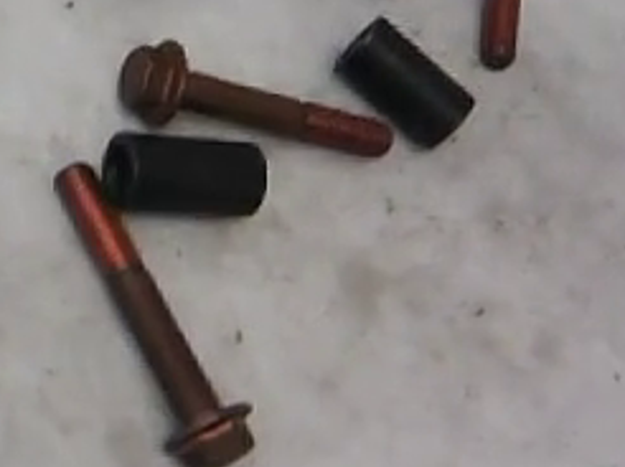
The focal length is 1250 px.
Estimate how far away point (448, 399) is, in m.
0.302
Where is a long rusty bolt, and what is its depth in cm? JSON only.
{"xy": [214, 437], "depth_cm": 25.3}
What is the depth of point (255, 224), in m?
0.297
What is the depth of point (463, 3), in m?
0.362
